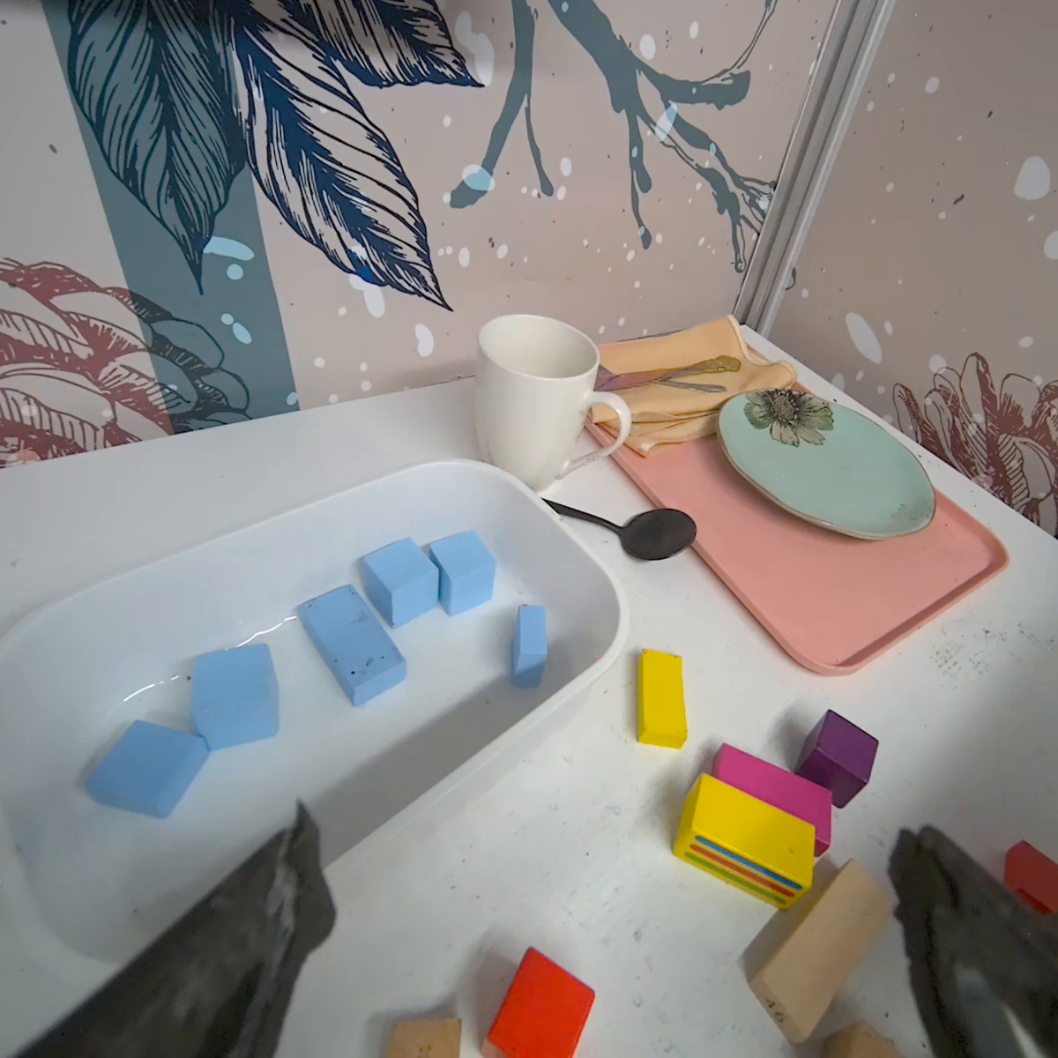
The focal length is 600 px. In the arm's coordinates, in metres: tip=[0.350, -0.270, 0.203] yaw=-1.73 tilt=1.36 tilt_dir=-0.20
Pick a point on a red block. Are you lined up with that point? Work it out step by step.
Red block: at (545, 1003)
Going straight down, the gripper lands: below the picture
Error right in the picture ≈ 0.012 m
Error up in the picture ≈ 0.020 m
Picture right, in the arm's axes = (cos(yaw), sin(yaw)) = (cos(-1.73), sin(-1.73)) = (-0.159, -0.987)
Picture up, in the arm's axes = (-sin(yaw), cos(yaw)) = (0.987, -0.159)
Move = error right × picture right + error up × picture up = 0.012 × (-0.159, -0.987) + 0.020 × (0.987, -0.159) = (0.018, -0.015) m
Goal = tip + move = (0.350, -0.270) + (0.018, -0.015) = (0.368, -0.285) m
Length of the move = √(0.018² + (-0.015)²) = 0.023 m
Lined up (within 0.02 m)? 0.023 ≥ 0.02, so no
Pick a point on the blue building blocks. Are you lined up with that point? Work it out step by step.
Blue building blocks: at (352, 644)
Going straight down, the gripper lands: below the picture
Error right in the picture ≈ -0.100 m
Error up in the picture ≈ 0.159 m
Picture right, in the arm's axes = (cos(yaw), sin(yaw)) = (cos(-1.73), sin(-1.73)) = (-0.159, -0.987)
Picture up, in the arm's axes = (-sin(yaw), cos(yaw)) = (0.987, -0.159)
Move = error right × picture right + error up × picture up = -0.100 × (-0.159, -0.987) + 0.159 × (0.987, -0.159) = (0.173, 0.073) m
Goal = tip + move = (0.350, -0.270) + (0.173, 0.073) = (0.523, -0.197) m
Length of the move = √(0.173² + 0.073²) = 0.188 m
Lined up (within 0.02 m)? 0.188 ≥ 0.02, so no
